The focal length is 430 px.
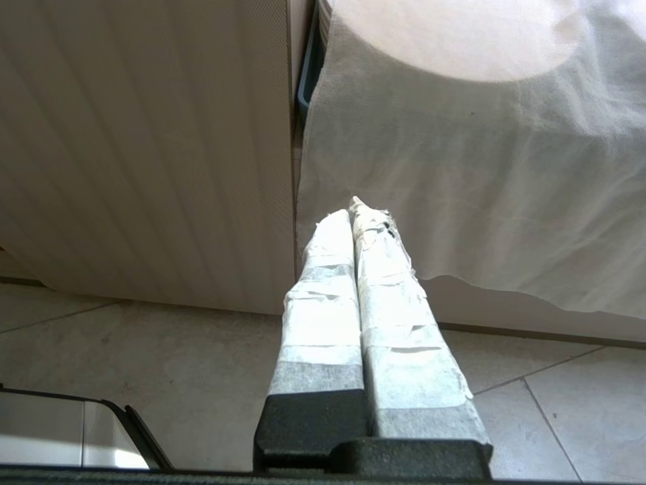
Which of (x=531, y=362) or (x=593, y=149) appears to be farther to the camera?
(x=531, y=362)

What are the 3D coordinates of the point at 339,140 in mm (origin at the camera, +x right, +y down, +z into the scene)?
(13, -88, 372)

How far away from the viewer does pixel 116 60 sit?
0.303 m

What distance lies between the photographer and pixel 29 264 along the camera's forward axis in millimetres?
614

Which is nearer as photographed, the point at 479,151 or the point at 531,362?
the point at 479,151

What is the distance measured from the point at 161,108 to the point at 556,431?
0.693 m

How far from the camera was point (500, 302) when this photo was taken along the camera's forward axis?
0.601 metres

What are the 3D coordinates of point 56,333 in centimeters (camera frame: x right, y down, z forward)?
(-44.3, 15.2, 70.0)

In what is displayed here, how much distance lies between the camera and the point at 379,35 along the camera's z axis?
346mm

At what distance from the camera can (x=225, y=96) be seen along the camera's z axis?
12.76 inches

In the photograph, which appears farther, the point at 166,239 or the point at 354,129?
the point at 166,239

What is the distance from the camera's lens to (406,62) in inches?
12.97

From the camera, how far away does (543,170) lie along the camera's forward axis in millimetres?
373

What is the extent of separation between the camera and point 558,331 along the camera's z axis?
0.675m

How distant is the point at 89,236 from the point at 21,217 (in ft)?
0.258

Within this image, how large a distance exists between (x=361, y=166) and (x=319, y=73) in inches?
3.43

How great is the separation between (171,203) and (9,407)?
247mm
